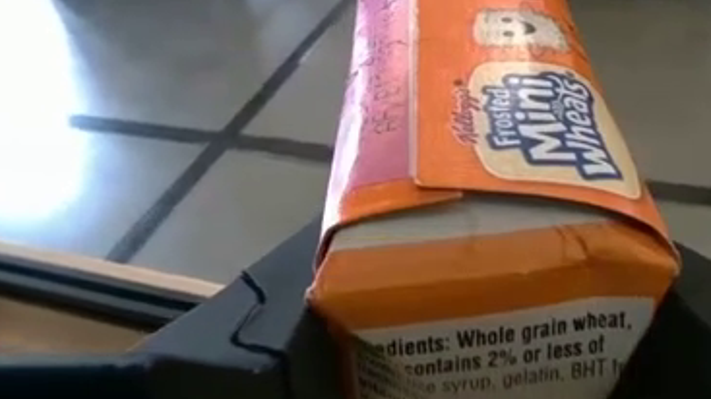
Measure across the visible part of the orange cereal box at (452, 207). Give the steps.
Physical size ~ 3.7 cm
Edges: (326, 207), (653, 207)
Apparent size = 653 - 326 = 327 px
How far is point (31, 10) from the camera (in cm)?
298.4
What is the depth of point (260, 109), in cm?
207.9
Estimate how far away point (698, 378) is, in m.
0.064
